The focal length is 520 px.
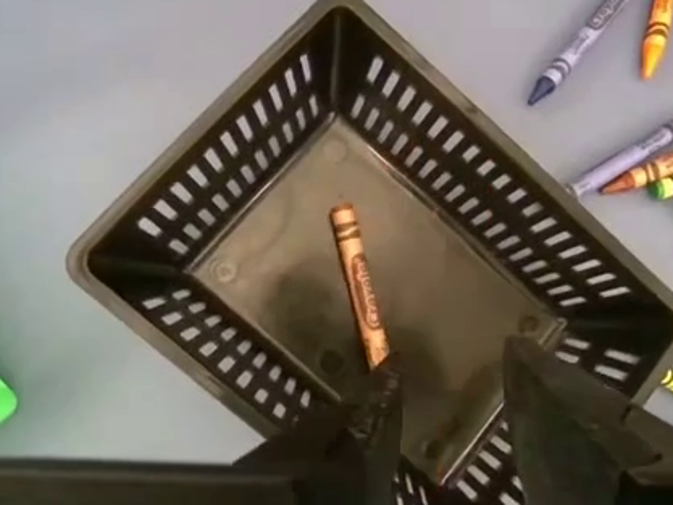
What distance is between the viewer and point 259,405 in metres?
0.15

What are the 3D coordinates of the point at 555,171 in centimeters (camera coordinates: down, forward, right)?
(-3.4, 21.3, 9.3)

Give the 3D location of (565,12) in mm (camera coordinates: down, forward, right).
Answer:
(-105, 221, 100)

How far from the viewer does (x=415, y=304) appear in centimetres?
20.1

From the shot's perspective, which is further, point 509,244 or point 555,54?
point 555,54

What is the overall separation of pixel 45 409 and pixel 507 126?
0.20 metres

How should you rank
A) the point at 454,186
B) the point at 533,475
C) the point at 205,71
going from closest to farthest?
the point at 533,475 → the point at 454,186 → the point at 205,71

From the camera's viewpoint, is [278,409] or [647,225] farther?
[647,225]

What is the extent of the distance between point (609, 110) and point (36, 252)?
234mm

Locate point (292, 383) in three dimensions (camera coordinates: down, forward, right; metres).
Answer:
(0.046, 0.184, -0.015)

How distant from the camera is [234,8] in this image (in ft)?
0.69

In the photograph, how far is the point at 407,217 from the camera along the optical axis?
204 mm

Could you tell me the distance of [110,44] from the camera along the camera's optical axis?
20.5cm

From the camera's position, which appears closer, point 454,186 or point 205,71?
point 454,186

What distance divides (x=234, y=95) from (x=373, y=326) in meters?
0.09

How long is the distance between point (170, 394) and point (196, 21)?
0.460 feet

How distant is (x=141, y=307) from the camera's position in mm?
149

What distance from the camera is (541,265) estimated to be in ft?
0.61

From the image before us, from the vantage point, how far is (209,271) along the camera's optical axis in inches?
7.76

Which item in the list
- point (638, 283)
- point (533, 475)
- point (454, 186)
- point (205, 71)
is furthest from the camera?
point (205, 71)

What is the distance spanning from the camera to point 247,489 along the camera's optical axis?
3.5 cm

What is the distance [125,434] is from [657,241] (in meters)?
0.23

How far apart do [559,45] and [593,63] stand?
17 mm
